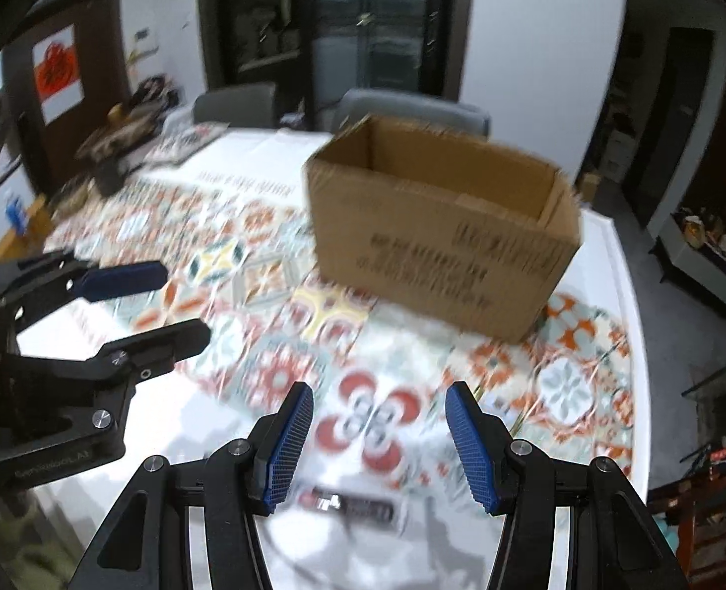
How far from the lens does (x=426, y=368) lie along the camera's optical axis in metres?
0.28

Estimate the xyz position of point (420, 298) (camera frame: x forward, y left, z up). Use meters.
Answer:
(0.300, -0.057, -0.004)

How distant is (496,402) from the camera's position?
0.25m

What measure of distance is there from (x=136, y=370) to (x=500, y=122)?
1.41m

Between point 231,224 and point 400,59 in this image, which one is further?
point 400,59

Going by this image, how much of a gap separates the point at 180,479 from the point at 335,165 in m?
0.29

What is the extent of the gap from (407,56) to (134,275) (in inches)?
59.11

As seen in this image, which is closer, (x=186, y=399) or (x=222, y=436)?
(x=222, y=436)

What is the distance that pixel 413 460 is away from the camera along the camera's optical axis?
0.23m

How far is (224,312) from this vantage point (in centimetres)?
32.9

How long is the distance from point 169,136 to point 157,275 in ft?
2.42

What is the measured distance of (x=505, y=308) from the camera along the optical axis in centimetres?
25.6

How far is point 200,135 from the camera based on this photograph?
25.91 inches

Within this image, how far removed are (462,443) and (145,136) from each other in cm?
100.5

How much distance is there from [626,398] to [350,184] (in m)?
0.38

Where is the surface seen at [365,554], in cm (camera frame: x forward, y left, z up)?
(17.5, 0.1, -20.2)

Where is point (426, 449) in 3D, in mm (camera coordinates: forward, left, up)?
(233, -53, -132)

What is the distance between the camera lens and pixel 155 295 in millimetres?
348

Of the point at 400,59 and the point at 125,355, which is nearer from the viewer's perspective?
the point at 125,355

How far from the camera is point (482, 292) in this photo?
25.6cm

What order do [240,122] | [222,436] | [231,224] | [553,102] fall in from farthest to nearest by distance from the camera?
[553,102], [240,122], [231,224], [222,436]

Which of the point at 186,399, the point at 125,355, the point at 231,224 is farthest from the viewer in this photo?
the point at 231,224

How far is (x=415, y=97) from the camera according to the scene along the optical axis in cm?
60.1
